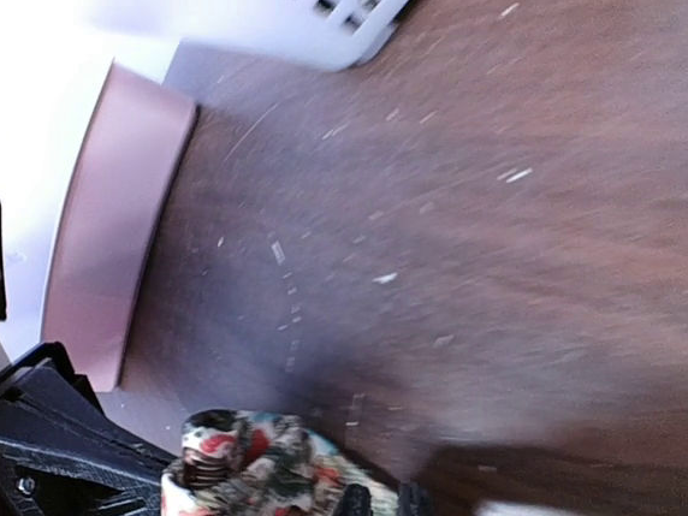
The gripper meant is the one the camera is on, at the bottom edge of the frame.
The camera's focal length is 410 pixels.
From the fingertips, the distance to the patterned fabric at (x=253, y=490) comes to 4 cm.
